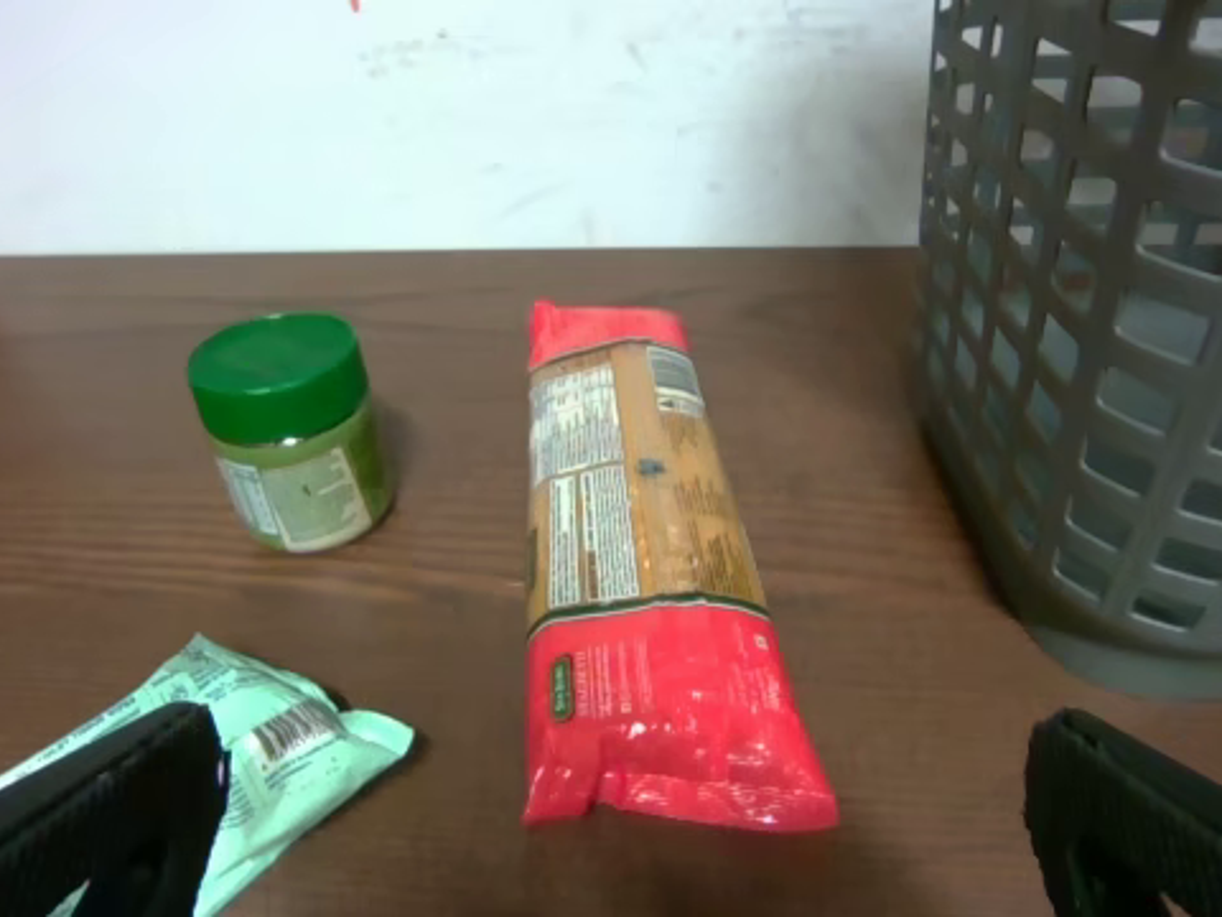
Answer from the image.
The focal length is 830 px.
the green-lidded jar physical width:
61 millimeters
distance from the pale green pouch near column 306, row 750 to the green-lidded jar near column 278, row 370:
148 millimeters
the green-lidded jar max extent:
99 millimeters
